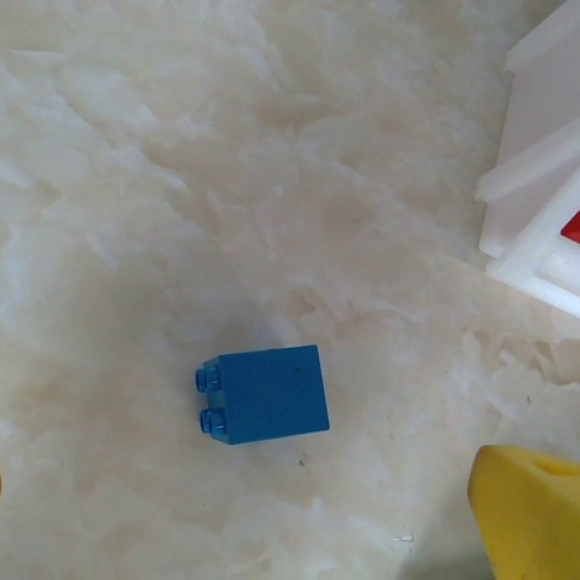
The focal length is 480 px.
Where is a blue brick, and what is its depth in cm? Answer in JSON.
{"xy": [266, 395], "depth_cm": 17.1}
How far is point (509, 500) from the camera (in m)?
0.083
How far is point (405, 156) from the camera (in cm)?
24.9
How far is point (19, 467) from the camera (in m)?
0.175
